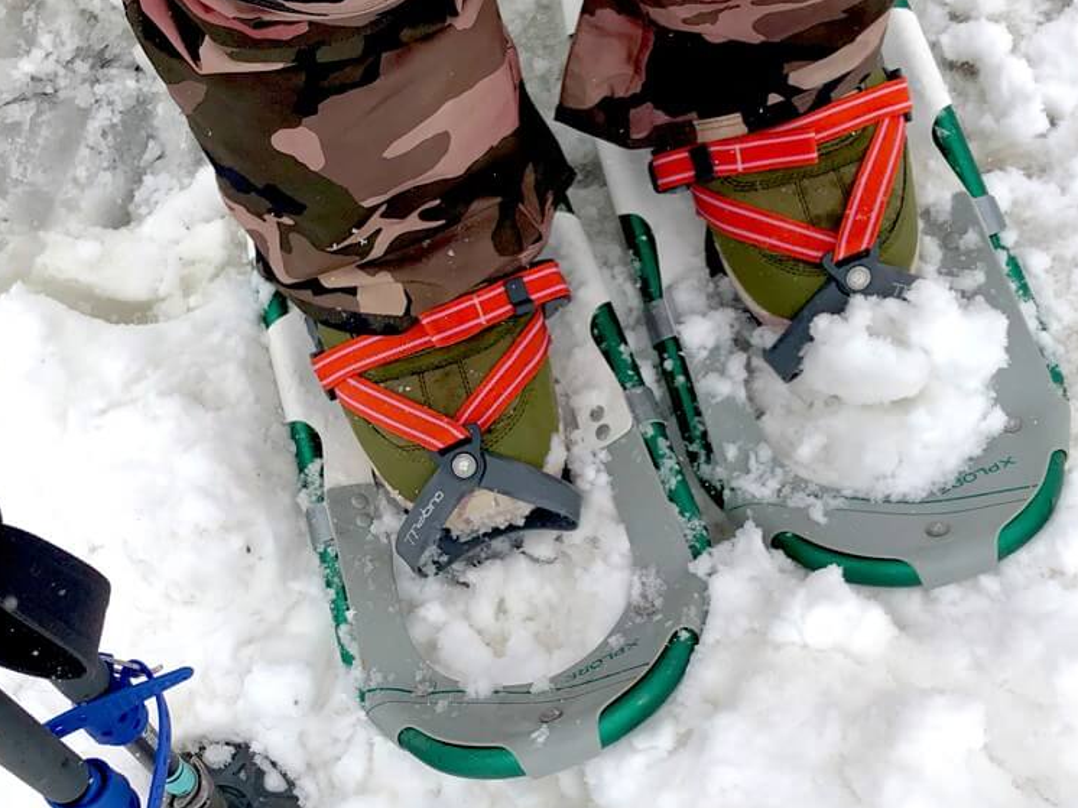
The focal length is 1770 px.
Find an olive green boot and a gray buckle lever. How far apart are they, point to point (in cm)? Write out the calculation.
Olive green boot: at (811, 207), depth ≈ 94.3 cm
Gray buckle lever: at (460, 484), depth ≈ 93.1 cm
Offset in the image plane ≈ 23.9 cm
Depth offset = 94.3 - 93.1 = 1.2 cm
Straight-line distance = √(offset in the image plane² + depth offset²) = √(23.9² + 1.2²) = 23.9 cm
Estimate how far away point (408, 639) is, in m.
0.939
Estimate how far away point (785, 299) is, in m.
0.955
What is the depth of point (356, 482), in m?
0.980
